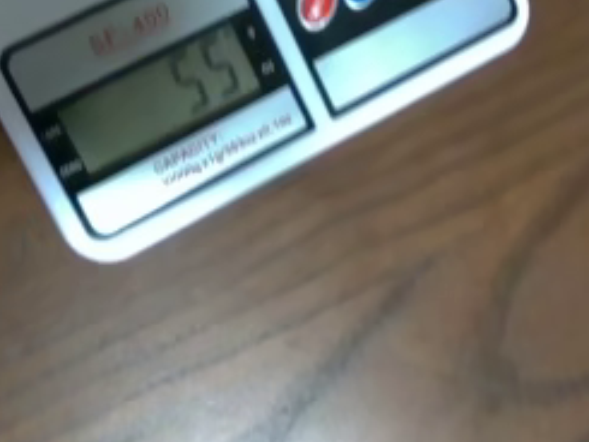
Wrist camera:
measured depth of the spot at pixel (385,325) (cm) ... 24.1
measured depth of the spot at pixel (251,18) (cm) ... 20.7
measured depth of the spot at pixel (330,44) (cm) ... 21.5
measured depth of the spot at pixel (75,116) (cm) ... 19.6
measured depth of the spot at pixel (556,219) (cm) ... 25.4
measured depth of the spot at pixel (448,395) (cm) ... 24.6
